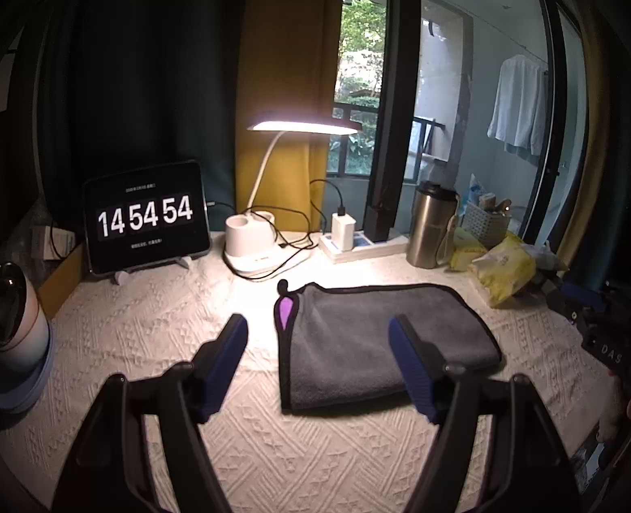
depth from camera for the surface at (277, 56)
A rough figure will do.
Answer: about 0.30 m
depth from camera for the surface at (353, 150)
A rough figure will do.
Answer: about 2.13 m
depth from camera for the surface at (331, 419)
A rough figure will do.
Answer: about 0.22 m
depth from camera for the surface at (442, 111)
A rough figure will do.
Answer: about 1.89 m
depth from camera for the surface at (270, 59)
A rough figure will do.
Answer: about 0.31 m
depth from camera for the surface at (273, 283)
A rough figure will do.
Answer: about 0.40 m
